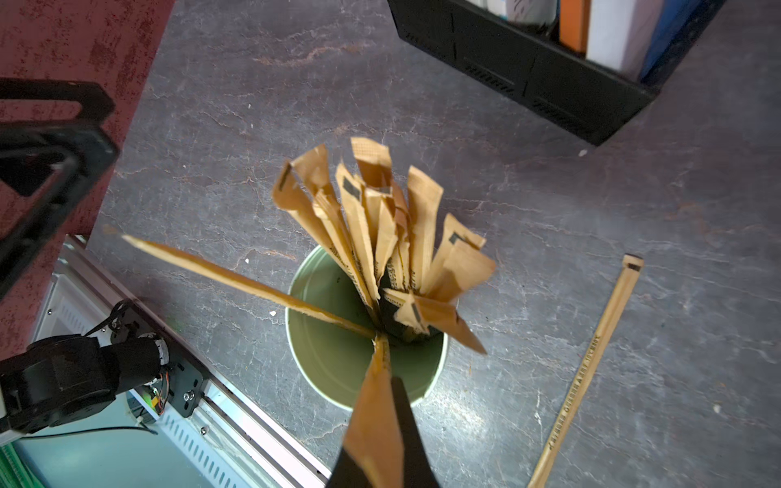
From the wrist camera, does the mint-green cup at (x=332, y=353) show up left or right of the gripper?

Left

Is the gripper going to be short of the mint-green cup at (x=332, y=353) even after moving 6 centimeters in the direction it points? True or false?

True

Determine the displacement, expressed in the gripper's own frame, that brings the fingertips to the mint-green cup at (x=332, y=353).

Left 4.1 centimeters; down 7.3 centimeters; forward 8.4 centimeters

